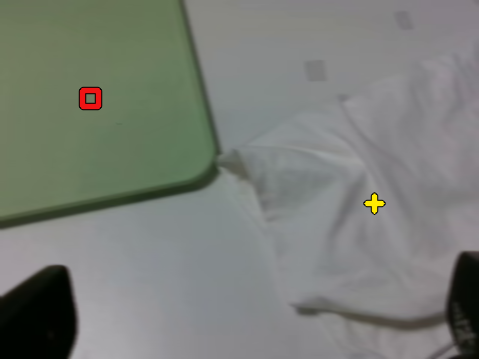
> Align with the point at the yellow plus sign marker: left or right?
right
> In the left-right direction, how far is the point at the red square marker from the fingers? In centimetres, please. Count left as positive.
15.2
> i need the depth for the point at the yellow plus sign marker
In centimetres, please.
39.8
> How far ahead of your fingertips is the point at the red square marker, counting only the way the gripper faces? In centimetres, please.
34.8
